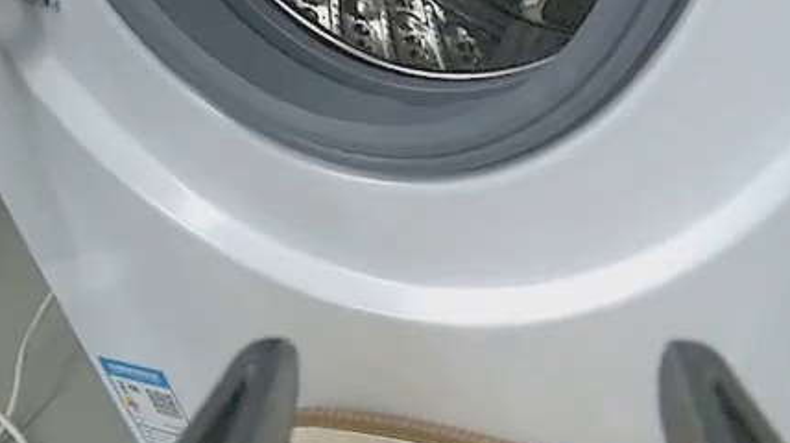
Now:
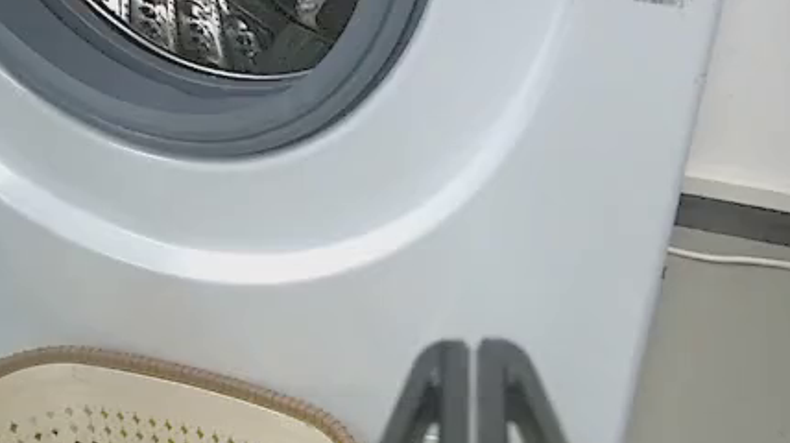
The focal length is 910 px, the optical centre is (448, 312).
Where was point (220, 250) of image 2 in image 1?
[464, 286]
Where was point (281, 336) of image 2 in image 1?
[545, 386]
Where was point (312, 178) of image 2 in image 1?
[574, 185]
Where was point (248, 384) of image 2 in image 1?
out of view
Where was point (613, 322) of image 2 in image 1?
out of view
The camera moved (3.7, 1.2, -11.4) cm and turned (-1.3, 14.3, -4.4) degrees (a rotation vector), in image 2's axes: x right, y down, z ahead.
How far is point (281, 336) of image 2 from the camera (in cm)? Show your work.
Match in image 1: (545, 386)
Lens distortion: small
With the camera's turn undone = (545, 386) rotated by (1.3, -14.3, 4.4) degrees = (312, 364)
Parallax in x = 312 − 281 = 31 px
Pixels from centre = 312 − 448 = -136 px
Depth = (focal length × move right − pixels from centre × move ahead) ÷ parallax = (910 × 3.7 − (-136) × (-11.4)) ÷ 31 = (3367 − 1550.4) ÷ 31 = 1816.6 ÷ 31 = 58.6 cm
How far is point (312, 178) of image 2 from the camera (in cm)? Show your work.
Match in image 1: (574, 185)
Lens distortion: small
With the camera's turn undone = (574, 185) rotated by (1.3, -14.3, 4.4) degrees = (356, 166)
Parallax in x = 356 − 312 = 44 px
Pixels from centre = 356 − 448 = -92 px
Depth = (focal length × move right − pixels from centre × move ahead) ÷ parallax = (910 × 3.7 − (-92) × (-11.4)) ÷ 44 = (3367 − 1048.8) ÷ 44 = 2318.2 ÷ 44 = 52.7 cm
